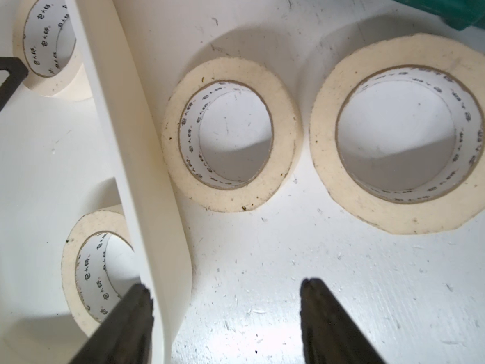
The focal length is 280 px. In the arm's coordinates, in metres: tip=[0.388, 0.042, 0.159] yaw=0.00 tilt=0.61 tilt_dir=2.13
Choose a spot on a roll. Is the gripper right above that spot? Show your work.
Roll: pixel (224, 75)
Spot straight below the gripper: (282, 215)
Offset right in the image ≈ -0.038 m
Offset up in the image ≈ 0.106 m
Image right, in the arm's axes = (cos(yaw), sin(yaw)) = (cos(0.00), sin(0.00)) = (1.000, 0.000)
Image up, in the arm's axes = (-sin(yaw), cos(yaw)) = (0.000, 1.000)
Move = offset right × image right + offset up × image up = -0.038 × (1.000, 0.000) + 0.106 × (0.000, 1.000) = (-0.038, 0.106) m
Goal = tip + move = (0.388, 0.042) + (-0.038, 0.106) = (0.350, 0.148) m
Distance to move = √((-0.038)² + 0.106²) = 0.113 m
Lined up (within 0.02 m)? 0.113 ≥ 0.02, so no
